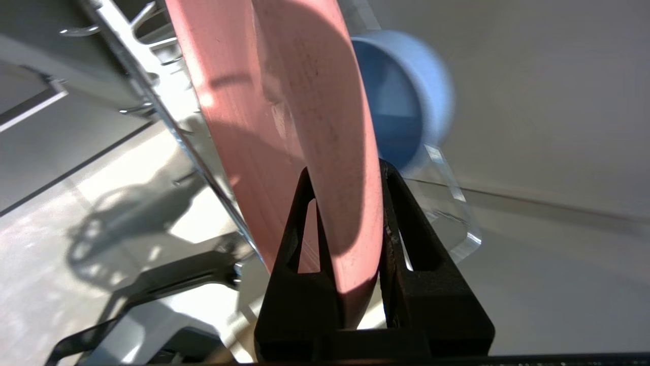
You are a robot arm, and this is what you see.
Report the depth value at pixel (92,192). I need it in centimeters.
Its depth is about 74.7cm.

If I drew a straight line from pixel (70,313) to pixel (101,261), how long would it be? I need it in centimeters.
That's roughly 14.8cm.

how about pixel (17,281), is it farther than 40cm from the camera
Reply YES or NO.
YES

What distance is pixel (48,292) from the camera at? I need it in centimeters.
76.0cm or so.

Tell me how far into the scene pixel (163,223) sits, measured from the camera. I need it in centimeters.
The depth is 78.5cm.

